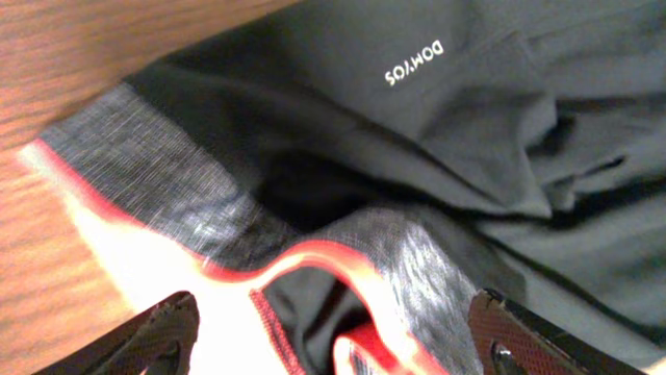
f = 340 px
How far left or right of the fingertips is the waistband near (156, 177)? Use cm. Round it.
Left by 8 centimetres
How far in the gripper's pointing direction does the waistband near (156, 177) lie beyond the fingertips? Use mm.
73 millimetres
